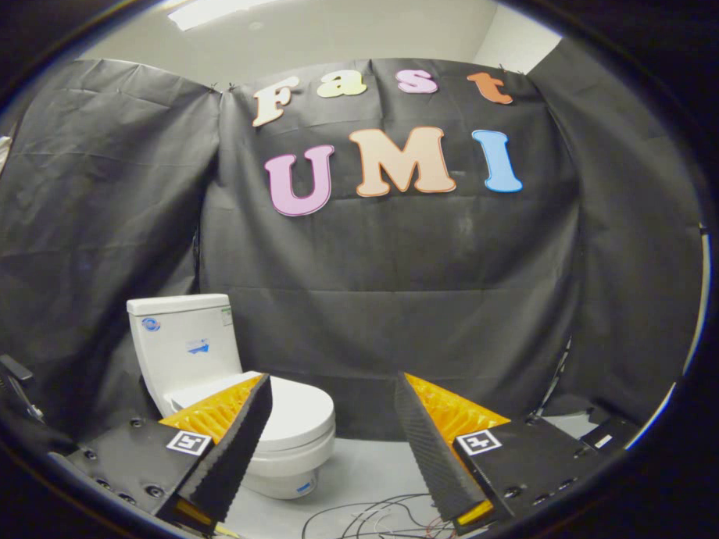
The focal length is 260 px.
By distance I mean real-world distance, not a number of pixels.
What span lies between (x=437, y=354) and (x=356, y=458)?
601 mm

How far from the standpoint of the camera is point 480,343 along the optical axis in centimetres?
81.4

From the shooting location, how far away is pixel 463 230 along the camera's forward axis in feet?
2.631

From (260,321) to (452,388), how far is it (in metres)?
0.807

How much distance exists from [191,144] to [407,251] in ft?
3.434

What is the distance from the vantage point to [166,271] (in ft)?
2.668

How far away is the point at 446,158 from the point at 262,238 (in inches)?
30.12

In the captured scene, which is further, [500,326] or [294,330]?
[294,330]

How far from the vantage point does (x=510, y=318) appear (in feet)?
2.599

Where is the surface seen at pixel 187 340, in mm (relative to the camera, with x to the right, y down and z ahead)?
(-512, 243, 615)

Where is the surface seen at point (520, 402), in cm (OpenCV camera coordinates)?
(69.5, 62.3, 77.0)

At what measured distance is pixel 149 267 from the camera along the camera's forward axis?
0.719 meters

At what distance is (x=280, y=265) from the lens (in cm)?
91.8

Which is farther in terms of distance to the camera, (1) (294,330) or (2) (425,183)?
(1) (294,330)

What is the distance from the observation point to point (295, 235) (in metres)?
0.908

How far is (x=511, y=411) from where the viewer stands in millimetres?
776

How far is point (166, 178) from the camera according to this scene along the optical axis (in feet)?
2.388

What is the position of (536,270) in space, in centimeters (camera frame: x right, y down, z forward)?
(64.2, -0.3, 76.6)

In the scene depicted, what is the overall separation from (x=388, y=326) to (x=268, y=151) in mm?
919

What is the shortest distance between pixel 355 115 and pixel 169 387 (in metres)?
1.251
